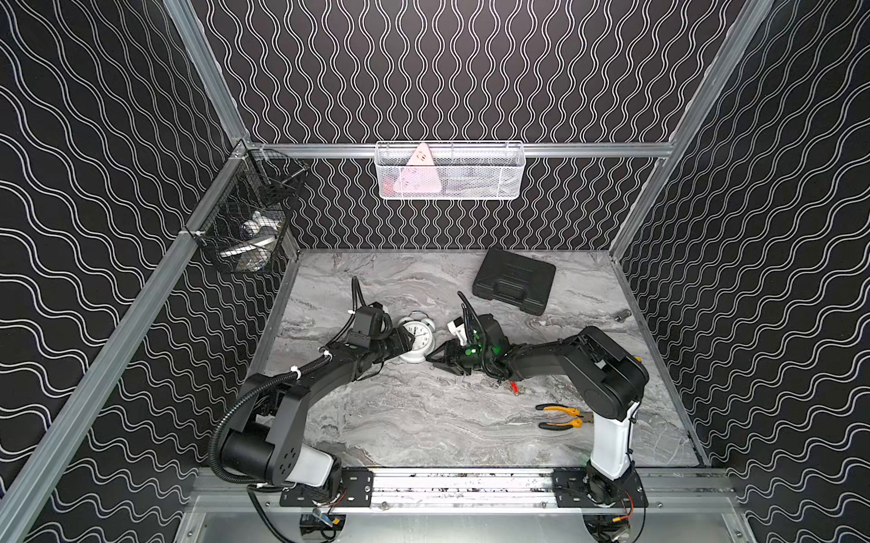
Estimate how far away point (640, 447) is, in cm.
82.0
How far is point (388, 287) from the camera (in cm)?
112.8
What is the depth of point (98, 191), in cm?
54.6
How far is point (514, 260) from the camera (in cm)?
114.8
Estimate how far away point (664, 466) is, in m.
0.807
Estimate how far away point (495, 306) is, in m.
1.080
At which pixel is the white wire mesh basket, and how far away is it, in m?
(404, 170), 0.915 m
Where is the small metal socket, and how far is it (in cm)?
(627, 312), 103.2 cm
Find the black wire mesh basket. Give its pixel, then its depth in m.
(240, 226), 0.857 m
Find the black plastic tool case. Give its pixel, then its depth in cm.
(504, 276), 108.4 cm
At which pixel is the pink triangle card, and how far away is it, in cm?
(419, 175), 91.5 cm
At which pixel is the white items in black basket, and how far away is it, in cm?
(259, 231), 88.0 cm
